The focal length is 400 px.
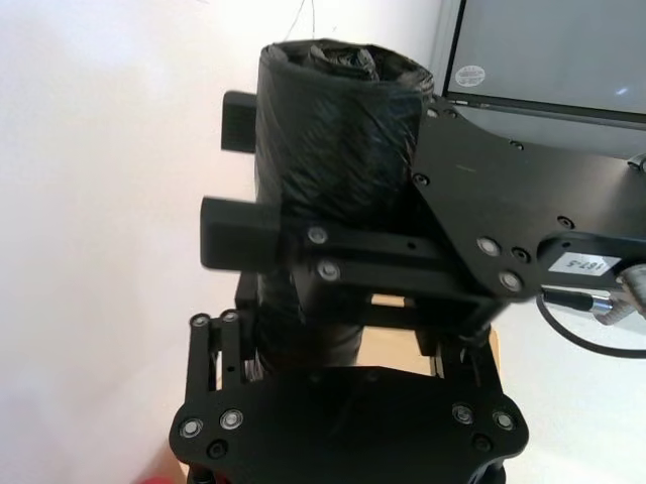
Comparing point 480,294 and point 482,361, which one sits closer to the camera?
point 480,294

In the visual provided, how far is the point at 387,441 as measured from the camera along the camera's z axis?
92mm

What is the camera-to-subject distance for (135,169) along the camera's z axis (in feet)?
0.72

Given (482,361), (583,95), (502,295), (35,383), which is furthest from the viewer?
(583,95)

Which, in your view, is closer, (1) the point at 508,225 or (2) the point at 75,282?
(1) the point at 508,225

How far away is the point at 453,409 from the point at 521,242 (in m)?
0.05

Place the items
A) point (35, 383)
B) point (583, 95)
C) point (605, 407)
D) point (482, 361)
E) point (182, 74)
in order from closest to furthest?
point (482, 361) < point (35, 383) < point (182, 74) < point (605, 407) < point (583, 95)

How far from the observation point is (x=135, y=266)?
0.24m

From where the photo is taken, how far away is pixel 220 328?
5.61 inches

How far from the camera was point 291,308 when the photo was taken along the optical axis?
0.416 feet

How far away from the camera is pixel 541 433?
48.3cm

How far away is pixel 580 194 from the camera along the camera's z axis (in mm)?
125

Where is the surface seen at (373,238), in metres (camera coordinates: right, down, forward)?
(0.013, -0.001, 0.097)

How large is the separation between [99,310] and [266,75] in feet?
0.60

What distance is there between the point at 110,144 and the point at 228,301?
0.19 metres

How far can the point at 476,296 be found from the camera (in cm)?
9.3

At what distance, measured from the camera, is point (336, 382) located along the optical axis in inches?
4.32

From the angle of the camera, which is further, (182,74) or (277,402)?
(182,74)

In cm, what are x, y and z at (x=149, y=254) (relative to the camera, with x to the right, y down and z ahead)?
(-10.7, 0.7, 24.6)

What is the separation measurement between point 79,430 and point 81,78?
0.19 m

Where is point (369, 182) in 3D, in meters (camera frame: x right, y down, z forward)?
(0.012, -0.015, 0.100)

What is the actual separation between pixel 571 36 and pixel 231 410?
4.115ft

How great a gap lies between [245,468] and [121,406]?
21.2 centimetres
